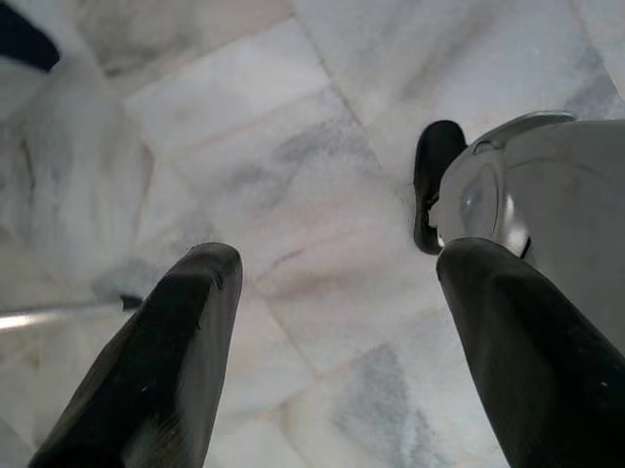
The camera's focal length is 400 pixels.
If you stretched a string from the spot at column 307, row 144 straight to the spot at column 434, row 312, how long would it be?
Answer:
The segment joining the spot at column 307, row 144 and the spot at column 434, row 312 has a length of 12.8 in.
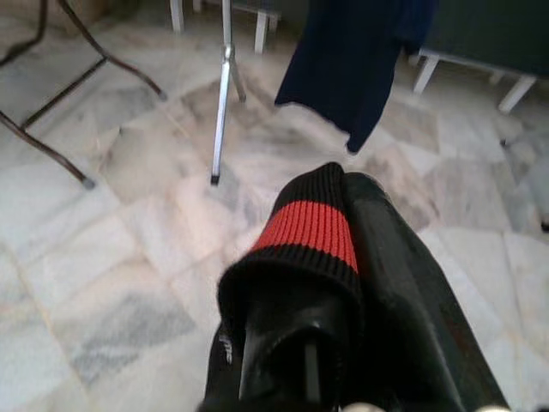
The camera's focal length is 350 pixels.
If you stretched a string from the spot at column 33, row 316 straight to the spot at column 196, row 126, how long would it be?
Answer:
The segment joining the spot at column 33, row 316 and the spot at column 196, row 126 has a length of 27.8 in.
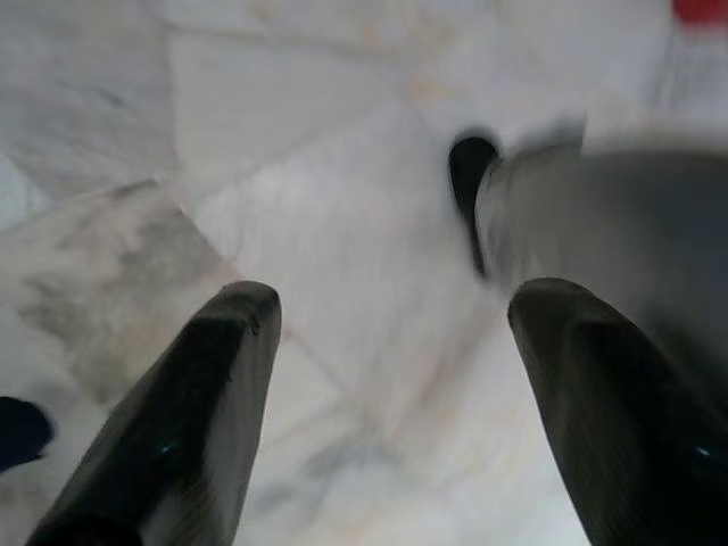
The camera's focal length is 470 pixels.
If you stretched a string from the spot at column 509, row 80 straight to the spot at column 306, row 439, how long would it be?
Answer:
The segment joining the spot at column 509, row 80 and the spot at column 306, row 439 has a length of 21.1 in.
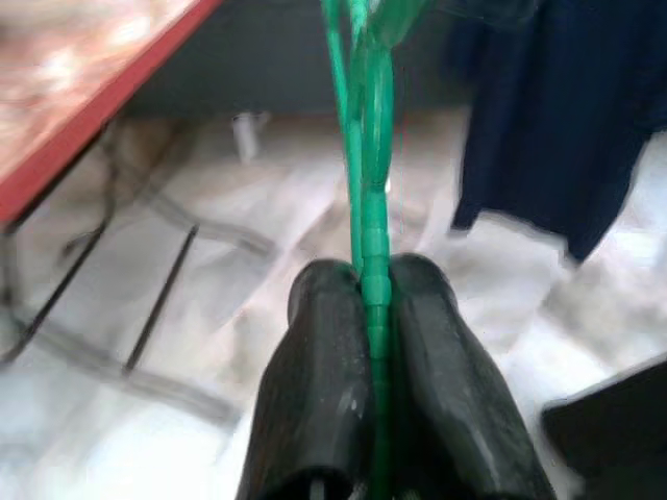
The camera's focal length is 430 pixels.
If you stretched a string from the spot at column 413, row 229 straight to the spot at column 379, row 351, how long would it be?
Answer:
The segment joining the spot at column 413, row 229 and the spot at column 379, row 351 has a length of 42.9 in.
